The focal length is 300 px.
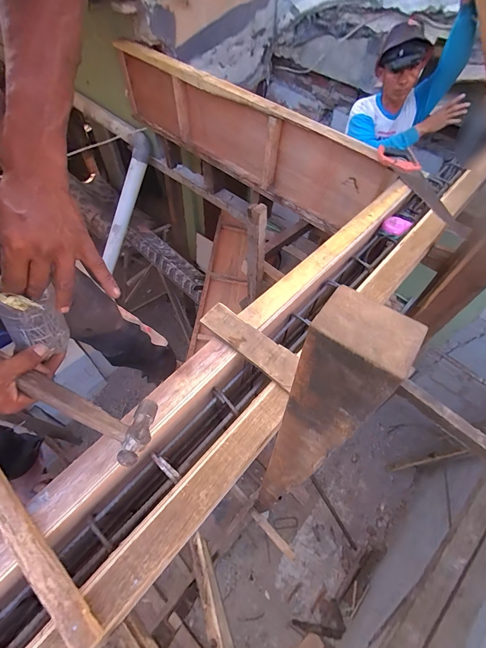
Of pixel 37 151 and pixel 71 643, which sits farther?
pixel 71 643

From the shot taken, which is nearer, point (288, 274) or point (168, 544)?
point (168, 544)

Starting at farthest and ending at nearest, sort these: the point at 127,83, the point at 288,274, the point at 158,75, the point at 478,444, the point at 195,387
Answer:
the point at 127,83 > the point at 158,75 > the point at 478,444 > the point at 288,274 > the point at 195,387

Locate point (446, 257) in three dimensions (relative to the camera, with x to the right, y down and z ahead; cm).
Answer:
(91.8, -30.1, 134.1)

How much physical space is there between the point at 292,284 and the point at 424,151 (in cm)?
175.7

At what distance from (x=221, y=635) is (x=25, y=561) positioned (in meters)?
1.391

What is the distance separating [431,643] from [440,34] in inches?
105.33

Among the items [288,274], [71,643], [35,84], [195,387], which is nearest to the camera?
[35,84]

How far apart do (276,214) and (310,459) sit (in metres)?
1.561

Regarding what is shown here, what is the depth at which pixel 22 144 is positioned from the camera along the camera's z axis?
0.931 ft

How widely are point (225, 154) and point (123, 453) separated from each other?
5.320 feet

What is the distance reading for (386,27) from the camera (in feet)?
4.951

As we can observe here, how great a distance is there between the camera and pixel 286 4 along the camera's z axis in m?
1.752

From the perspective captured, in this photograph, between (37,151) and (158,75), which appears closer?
(37,151)

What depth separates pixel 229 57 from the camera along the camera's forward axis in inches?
71.95

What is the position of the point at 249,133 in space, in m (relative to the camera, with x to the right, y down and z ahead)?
(0.029, -0.905, 1.413)

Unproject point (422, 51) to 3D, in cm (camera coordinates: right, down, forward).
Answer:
(78.9, -119.7, 130.7)

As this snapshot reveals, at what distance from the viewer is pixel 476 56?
136.0 centimetres

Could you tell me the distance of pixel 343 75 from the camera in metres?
1.806

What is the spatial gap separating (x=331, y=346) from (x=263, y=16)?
2500 mm

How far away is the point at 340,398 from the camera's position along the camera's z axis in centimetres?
23.9

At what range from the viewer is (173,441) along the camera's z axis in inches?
24.13

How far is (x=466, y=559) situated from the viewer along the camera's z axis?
147.1cm
